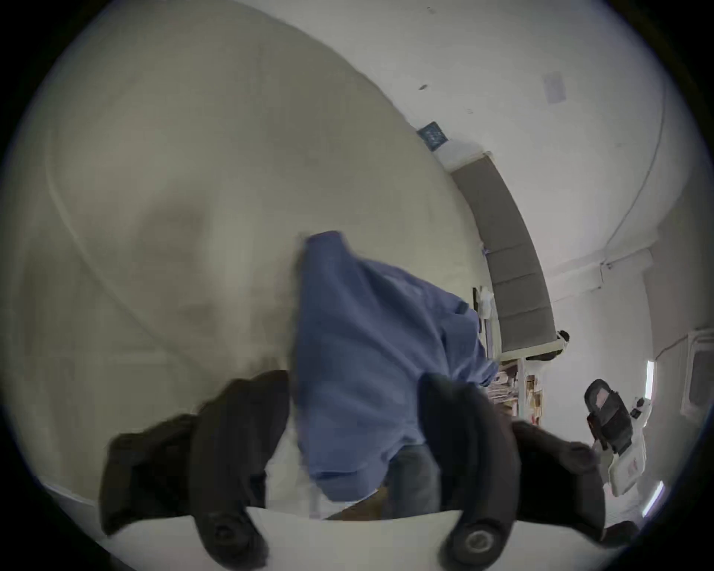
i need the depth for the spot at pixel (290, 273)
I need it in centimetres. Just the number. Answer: 14.2
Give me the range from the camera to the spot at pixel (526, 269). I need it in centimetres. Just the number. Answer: 79.5
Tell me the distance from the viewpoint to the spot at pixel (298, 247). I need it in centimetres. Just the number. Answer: 15.2
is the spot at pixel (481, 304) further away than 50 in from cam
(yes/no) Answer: no
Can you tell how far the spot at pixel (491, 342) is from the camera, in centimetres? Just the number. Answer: 70.9
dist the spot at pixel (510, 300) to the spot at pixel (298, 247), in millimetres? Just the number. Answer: 1011
